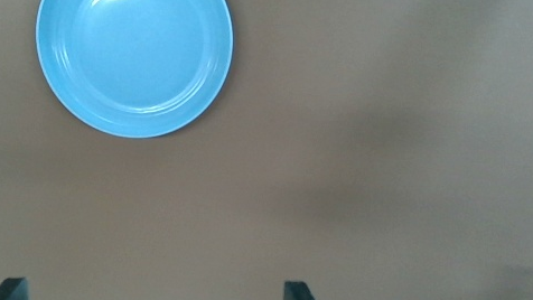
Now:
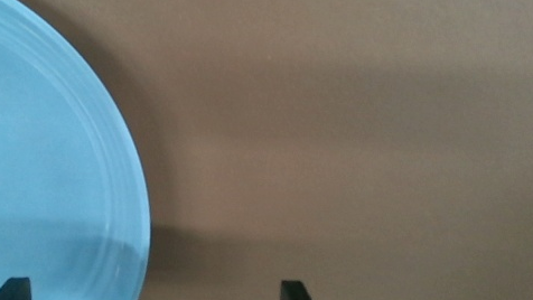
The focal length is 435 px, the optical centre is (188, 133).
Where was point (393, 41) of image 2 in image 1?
out of view
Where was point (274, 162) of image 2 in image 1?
[281, 28]
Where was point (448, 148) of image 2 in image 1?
[353, 23]
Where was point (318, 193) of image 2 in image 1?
[299, 42]
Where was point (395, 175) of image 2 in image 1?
[331, 34]
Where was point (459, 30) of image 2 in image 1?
out of view
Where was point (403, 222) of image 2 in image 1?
[335, 56]
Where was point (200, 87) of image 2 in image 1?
out of view
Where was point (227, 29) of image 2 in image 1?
out of view
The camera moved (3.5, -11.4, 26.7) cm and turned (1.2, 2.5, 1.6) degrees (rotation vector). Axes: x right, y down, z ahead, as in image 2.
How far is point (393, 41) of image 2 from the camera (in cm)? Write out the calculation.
Match in image 1: out of view, so can't triangulate
Depth: about 17.2 cm
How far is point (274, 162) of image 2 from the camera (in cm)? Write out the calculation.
Match in image 1: (281, 28)
Lens distortion: small
Corrected for the turn = (281, 28) rotated by (-1.2, -2.5, -1.6) degrees = (258, 36)
Shift in y = 36 - 162 = -126 px
Pixels from centre = 36 - 133 = -97 px
Depth = (focal length * move down - pixels from centre * move ahead) / shift = (435 * (-11.4) - (-97) * 26.7) / (-126) = (-4959 - (-2589.9)) / (-126) = -2369.1 / (-126) = 18.8 cm
